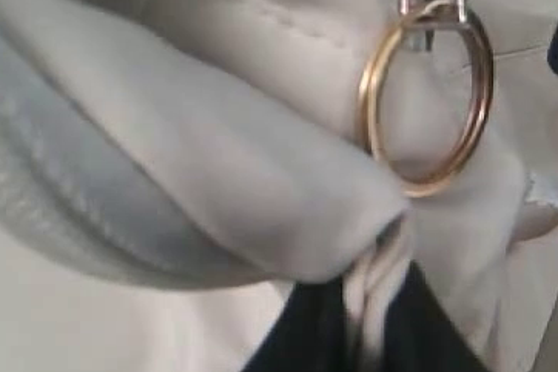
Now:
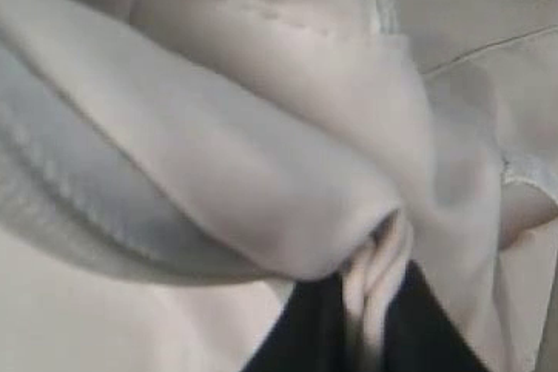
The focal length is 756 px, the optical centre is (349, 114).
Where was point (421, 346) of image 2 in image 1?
on the gripper
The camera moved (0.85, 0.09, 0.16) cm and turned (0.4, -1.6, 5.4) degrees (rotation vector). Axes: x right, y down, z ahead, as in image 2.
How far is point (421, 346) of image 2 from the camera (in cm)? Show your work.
In image 1: it moves with the camera, so can't triangulate
Depth ≈ 8.9 cm
